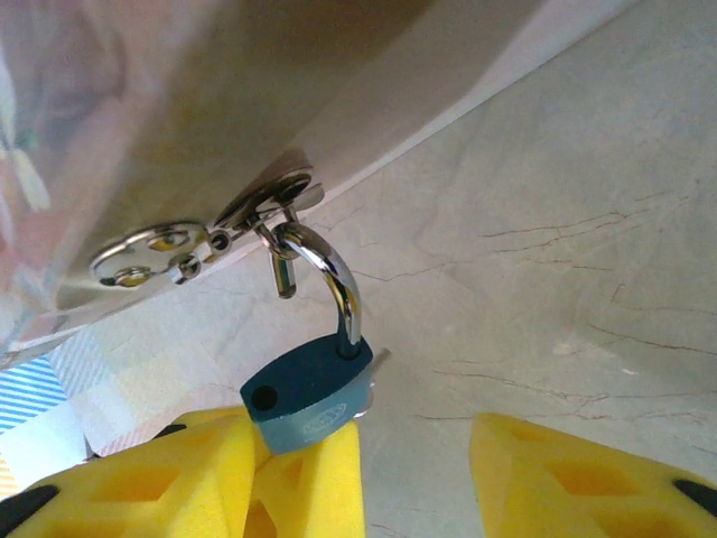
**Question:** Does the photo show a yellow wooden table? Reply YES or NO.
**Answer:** NO

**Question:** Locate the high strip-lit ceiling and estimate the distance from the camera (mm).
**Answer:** I can't tell, because I don't see any high strip-lit ceiling.

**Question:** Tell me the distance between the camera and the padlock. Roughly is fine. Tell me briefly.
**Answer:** Roughly 75 millimeters.

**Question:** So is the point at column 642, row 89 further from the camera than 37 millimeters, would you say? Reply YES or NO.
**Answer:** YES

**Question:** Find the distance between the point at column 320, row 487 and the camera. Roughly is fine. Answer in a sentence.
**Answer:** I'd say 98 millimeters.

